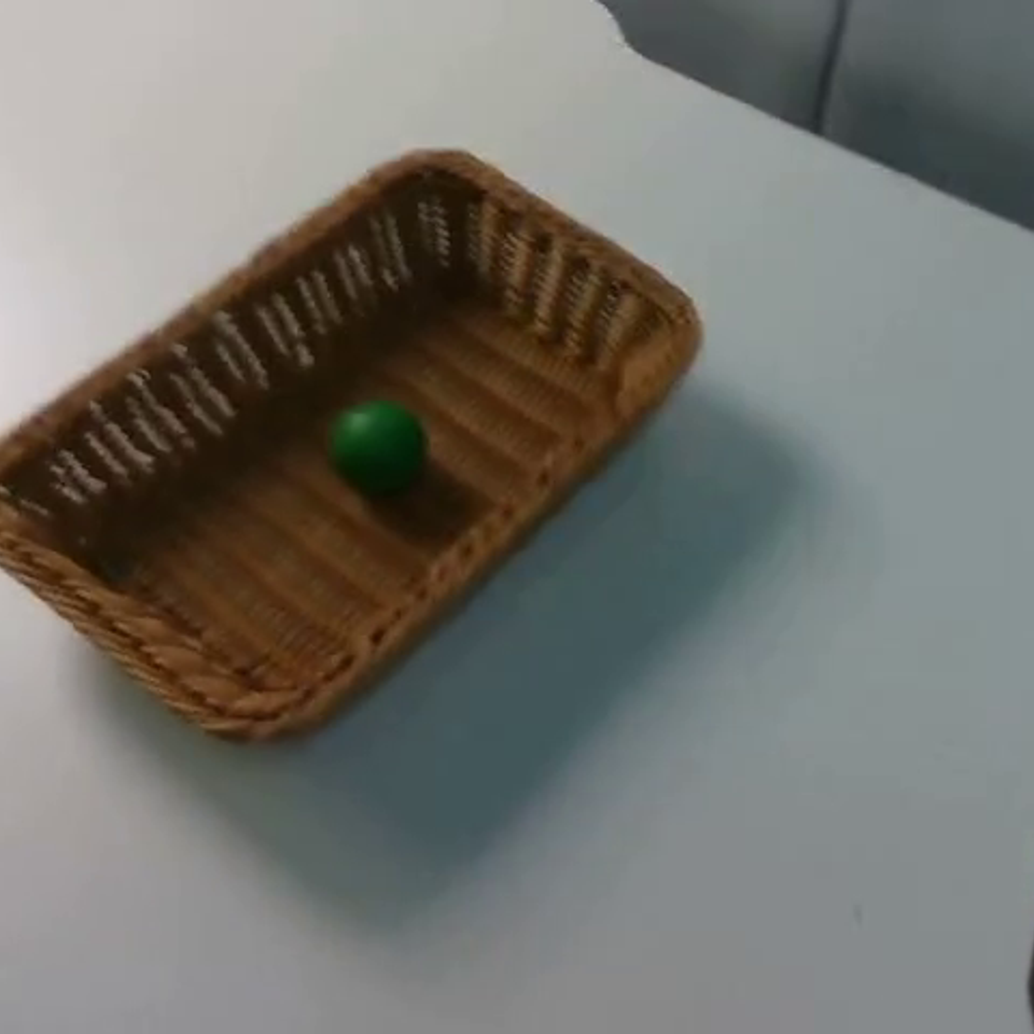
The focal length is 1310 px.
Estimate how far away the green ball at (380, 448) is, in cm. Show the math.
Actual span ~ 4.3 cm
Edge pixels: (330, 448), (425, 448)
Span in pixels = 425 - 330 = 95 px
Depth = focal length * actual span / span in pixels = 1310 * 4.3 / 95 = 59.3 cm
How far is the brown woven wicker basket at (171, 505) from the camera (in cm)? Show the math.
Actual span ~ 29.2 cm
Edge pixels: (93, 640), (576, 224)
Span in pixels = sqrt((576 - 93)**2 + (640 - 224)**2) = 637 px
Depth = focal length * actual span / span in pixels = 1310 * 29.2 / 637 = 60.1 cm
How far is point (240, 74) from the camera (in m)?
0.778
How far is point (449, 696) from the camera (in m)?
0.573
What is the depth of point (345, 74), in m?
0.784
